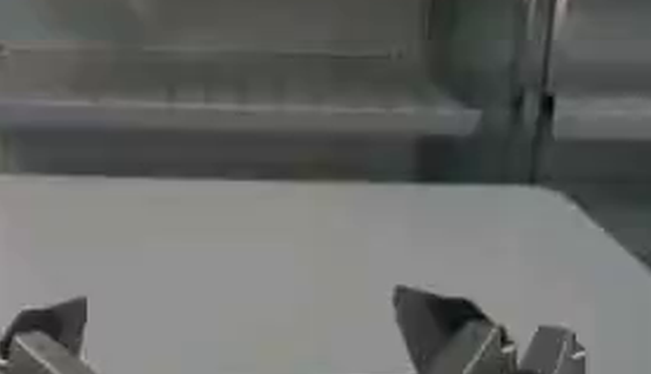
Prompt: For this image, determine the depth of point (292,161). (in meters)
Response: 1.578 meters

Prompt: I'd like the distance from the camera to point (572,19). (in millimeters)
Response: 1579 millimeters

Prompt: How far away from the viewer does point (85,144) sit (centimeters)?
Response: 153.5 centimeters

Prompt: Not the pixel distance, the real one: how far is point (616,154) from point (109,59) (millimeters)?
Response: 1032 millimeters

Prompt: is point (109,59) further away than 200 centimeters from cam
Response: no

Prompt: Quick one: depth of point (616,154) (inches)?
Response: 65.0 inches

